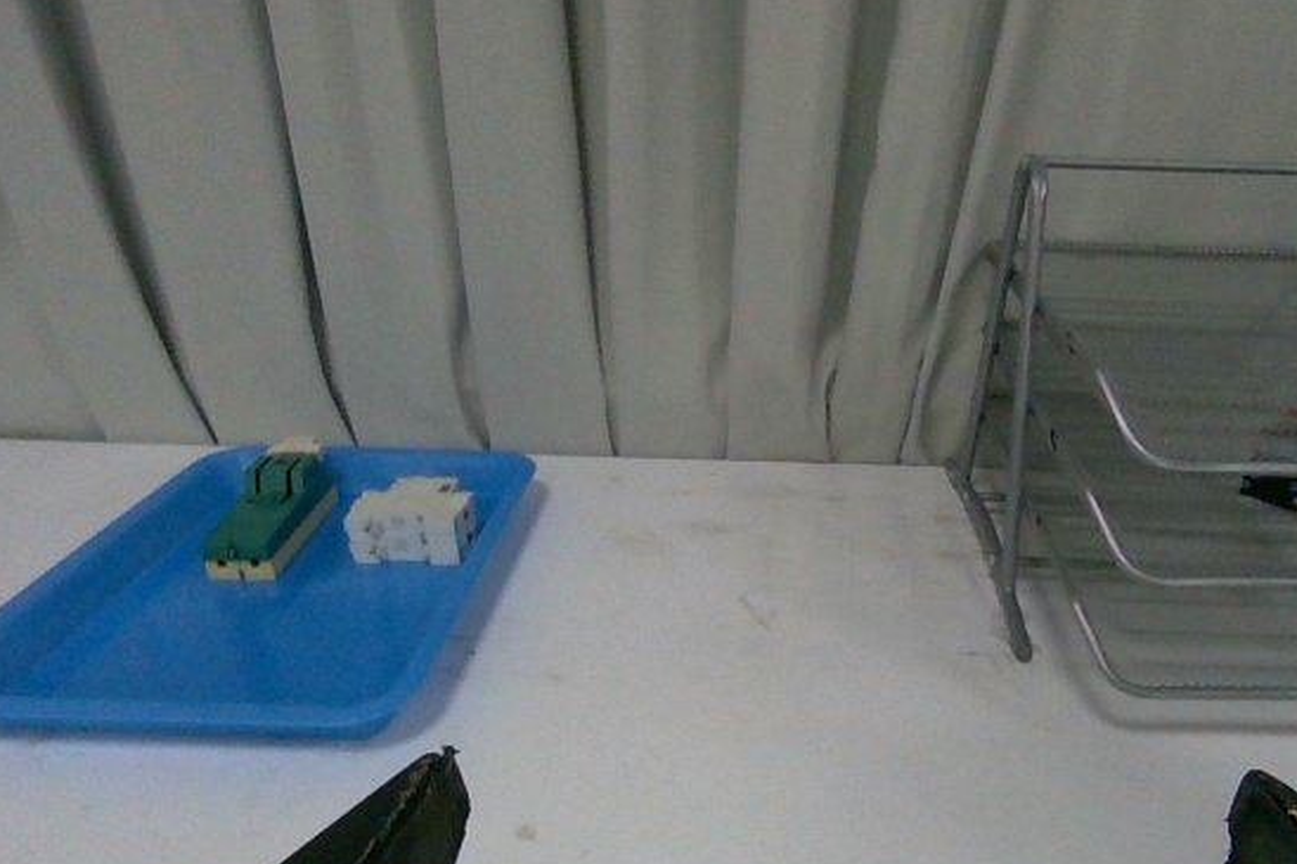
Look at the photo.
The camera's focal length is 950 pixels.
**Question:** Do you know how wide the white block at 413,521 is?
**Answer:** 8.3 cm

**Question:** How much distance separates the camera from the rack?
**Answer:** 55.2 cm

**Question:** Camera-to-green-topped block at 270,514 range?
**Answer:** 63.9 cm

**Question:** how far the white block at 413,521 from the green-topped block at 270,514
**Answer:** 10.4 cm

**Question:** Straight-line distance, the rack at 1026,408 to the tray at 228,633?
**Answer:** 49.8 cm

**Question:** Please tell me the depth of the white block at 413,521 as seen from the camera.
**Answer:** 62.5 cm

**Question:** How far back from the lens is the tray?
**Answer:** 57.3 cm

